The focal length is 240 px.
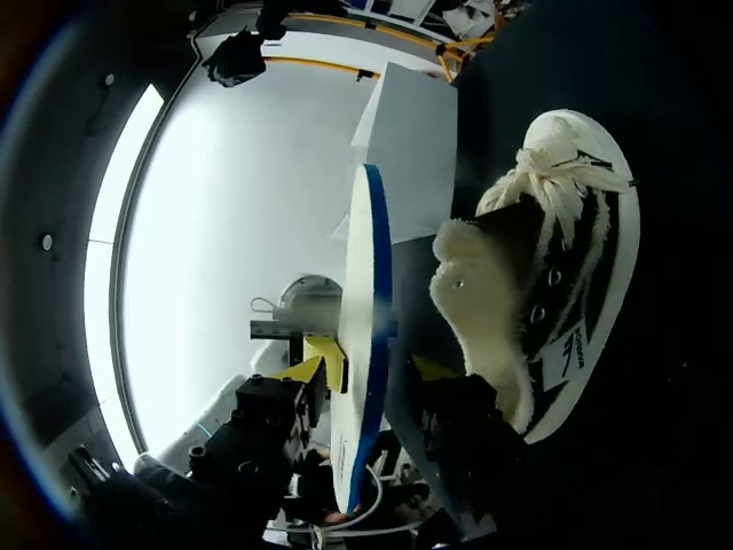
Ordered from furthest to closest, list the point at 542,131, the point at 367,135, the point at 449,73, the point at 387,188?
the point at 449,73 > the point at 367,135 > the point at 387,188 > the point at 542,131

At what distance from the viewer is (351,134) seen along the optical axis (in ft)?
4.673

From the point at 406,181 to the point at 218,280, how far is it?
1435 mm

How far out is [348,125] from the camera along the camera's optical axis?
1.414 metres

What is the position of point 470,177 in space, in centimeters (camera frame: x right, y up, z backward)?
(14.4, 13.1, -29.6)

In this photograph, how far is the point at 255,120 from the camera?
1.319 m

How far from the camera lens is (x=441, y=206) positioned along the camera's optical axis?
1.089 feet

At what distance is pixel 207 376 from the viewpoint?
4.258 ft

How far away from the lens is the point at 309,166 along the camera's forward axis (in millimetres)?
1406

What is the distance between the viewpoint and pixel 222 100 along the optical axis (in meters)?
1.273

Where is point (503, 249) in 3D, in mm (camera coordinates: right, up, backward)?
(59, 9, -91)

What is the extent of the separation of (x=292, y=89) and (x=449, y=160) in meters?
1.638

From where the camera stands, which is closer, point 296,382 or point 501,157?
point 296,382

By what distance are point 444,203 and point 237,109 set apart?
1.795 m

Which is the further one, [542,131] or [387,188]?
[387,188]

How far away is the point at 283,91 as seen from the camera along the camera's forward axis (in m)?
1.311

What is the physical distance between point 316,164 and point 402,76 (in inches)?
47.92

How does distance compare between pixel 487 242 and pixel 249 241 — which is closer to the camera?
pixel 487 242

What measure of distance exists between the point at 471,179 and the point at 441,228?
0.229 m

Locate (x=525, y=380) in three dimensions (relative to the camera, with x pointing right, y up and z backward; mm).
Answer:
(78, -54, -91)

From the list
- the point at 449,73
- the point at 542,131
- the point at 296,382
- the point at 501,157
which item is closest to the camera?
the point at 296,382

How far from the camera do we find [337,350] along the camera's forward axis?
0.419ft

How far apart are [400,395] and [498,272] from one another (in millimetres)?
366
